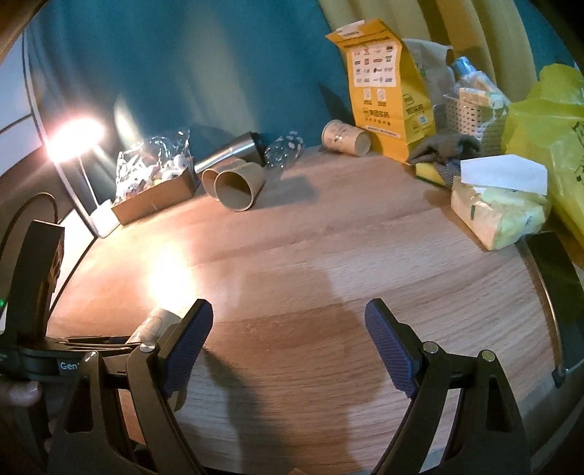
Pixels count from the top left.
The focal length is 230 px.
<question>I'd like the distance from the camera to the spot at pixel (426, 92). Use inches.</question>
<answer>About 10.5 in.</answer>
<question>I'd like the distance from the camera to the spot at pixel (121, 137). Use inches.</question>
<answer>About 17.5 in.</answer>
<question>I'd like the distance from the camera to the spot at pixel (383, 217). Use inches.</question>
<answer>About 10.3 in.</answer>
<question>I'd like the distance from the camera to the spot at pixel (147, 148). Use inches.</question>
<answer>About 18.5 in.</answer>
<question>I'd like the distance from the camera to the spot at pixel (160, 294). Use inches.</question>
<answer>About 10.5 in.</answer>
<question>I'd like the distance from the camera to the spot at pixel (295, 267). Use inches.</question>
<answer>About 9.6 in.</answer>
